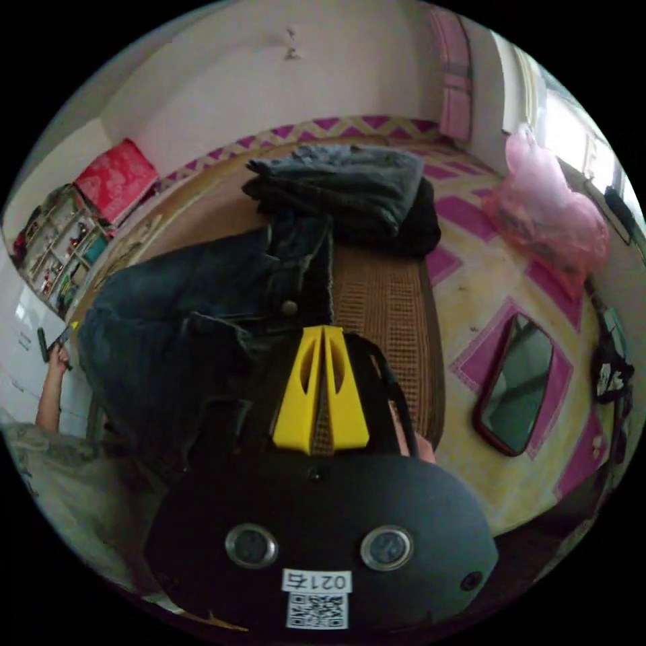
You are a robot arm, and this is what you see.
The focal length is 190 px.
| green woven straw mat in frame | NO. |
| pixel of the metal button | <290, 307> |
